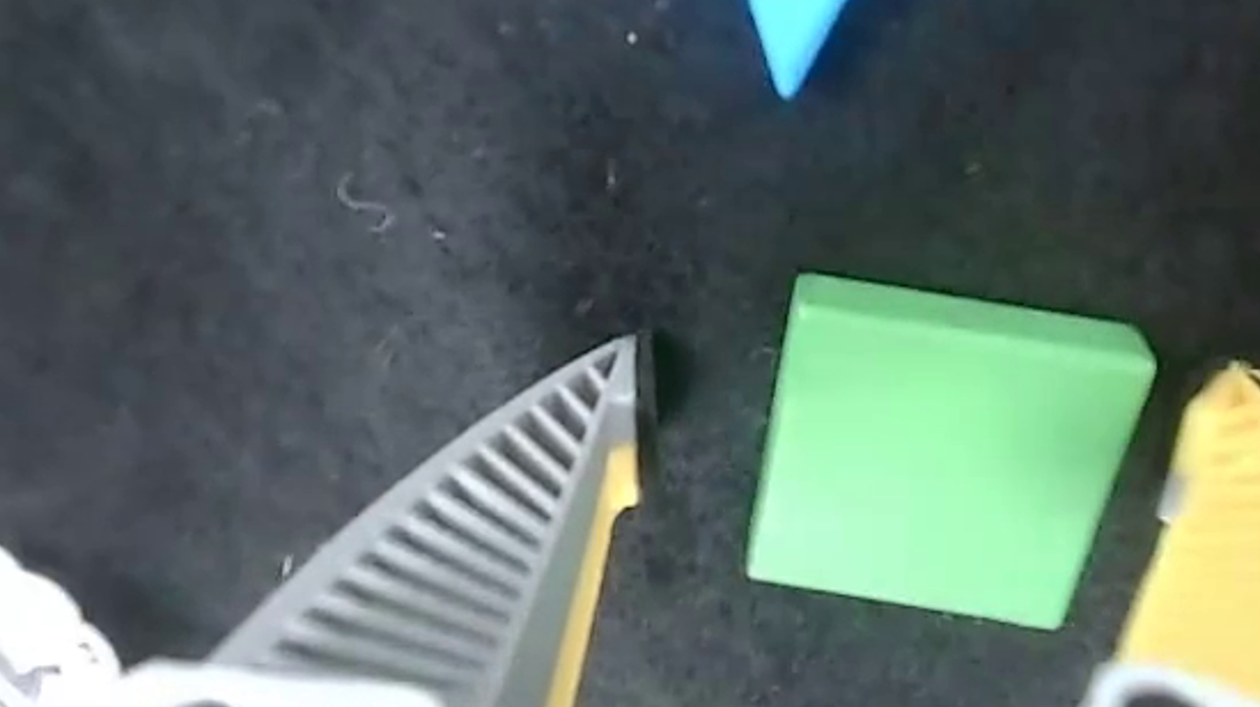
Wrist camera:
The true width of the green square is 3.4 centimeters.
